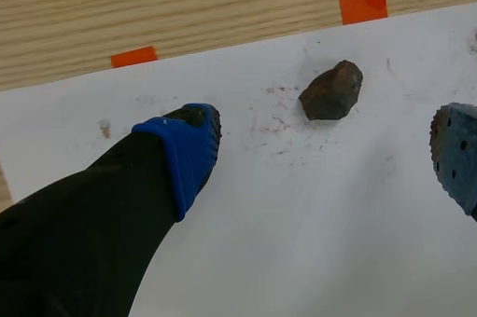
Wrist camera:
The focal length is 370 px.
Prompt: How far into the scene is the brown mineral seen at x=331, y=89, counting from the camera in metres? Format: JSON
Response: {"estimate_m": 0.145}

Prompt: need width of the brown mineral seen at x=331, y=89
I need it in metres. Format: JSON
Response: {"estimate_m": 0.020}

Prompt: Quick one: depth of the white paper seen at x=365, y=241 in metres? Format: JSON
Response: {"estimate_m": 0.176}

Prompt: How long is the brown mineral seen at x=331, y=89 please in metres? Format: JSON
Response: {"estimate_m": 0.029}

